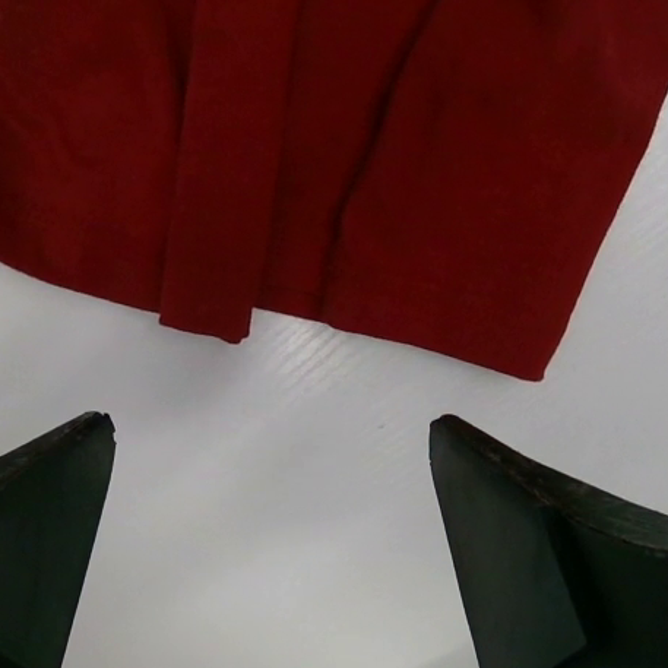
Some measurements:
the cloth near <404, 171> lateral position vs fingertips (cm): right by 4.3
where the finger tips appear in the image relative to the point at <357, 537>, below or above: above
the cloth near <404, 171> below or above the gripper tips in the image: above
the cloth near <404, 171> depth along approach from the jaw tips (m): 0.088
